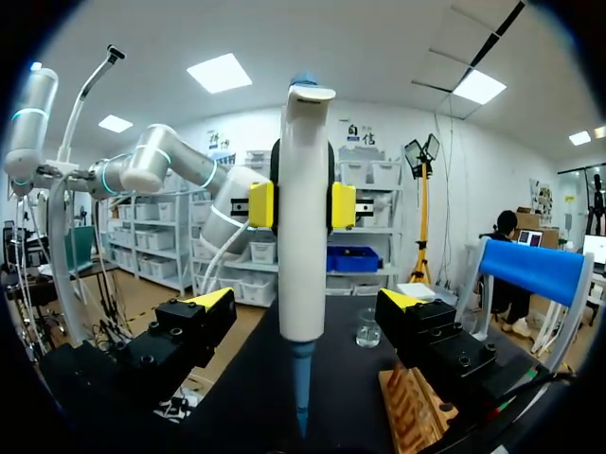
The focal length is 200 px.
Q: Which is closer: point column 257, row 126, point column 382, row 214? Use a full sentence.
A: Checking point column 257, row 126 against point column 382, row 214, the one with less depth is point column 382, row 214.
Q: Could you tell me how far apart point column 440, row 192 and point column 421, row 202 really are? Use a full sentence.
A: Point column 440, row 192 and point column 421, row 202 are 0.35 meters apart.
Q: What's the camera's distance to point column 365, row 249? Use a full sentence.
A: Looking through the camera, point column 365, row 249 is about 2.27 meters away.
